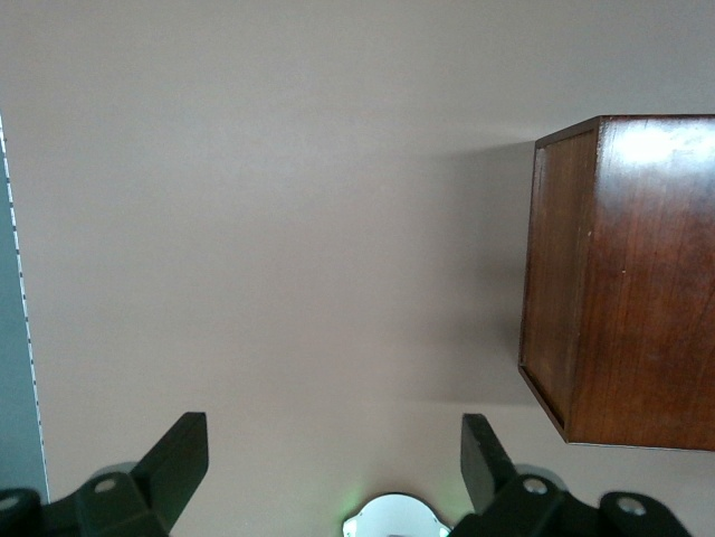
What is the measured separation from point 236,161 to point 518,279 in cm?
46.6

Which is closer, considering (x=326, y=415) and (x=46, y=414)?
(x=326, y=415)

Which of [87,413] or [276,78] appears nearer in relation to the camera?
[276,78]

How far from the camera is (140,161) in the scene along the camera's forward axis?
678 millimetres

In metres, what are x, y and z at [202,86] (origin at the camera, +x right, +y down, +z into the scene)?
(-0.238, -0.281, 0.648)

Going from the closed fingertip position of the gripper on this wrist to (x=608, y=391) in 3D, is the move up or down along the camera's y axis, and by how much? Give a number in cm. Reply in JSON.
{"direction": "down", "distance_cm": 6.2}

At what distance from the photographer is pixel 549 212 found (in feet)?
1.808

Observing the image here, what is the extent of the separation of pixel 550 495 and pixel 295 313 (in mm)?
615

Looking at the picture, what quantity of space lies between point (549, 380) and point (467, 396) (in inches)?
7.21

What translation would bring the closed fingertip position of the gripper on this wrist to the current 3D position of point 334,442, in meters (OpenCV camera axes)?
(-0.034, 0.224, 0.568)

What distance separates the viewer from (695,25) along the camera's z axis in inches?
22.51

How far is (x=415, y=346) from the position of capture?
2.255 feet

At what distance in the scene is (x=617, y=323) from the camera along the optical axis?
0.441 metres

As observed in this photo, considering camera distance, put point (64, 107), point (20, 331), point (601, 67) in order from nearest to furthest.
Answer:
point (601, 67) → point (64, 107) → point (20, 331)

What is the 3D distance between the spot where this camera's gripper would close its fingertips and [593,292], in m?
0.372

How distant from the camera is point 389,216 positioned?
656mm

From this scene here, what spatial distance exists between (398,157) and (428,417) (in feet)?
1.367

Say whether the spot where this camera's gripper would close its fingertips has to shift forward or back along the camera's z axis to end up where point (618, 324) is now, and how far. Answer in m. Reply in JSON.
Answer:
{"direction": "forward", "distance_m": 0.277}

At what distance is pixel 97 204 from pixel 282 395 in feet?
1.422

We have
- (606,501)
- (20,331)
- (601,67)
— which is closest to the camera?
(606,501)

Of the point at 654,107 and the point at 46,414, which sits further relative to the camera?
the point at 46,414

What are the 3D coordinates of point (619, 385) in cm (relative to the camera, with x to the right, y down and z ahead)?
(27.1, 11.7, 45.1)

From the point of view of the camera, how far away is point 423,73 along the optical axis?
2.015ft

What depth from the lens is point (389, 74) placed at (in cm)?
61.9

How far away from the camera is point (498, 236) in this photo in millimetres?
644

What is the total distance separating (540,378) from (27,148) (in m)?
0.854

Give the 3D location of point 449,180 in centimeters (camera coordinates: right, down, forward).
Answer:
(13.0, -13.6, 63.7)
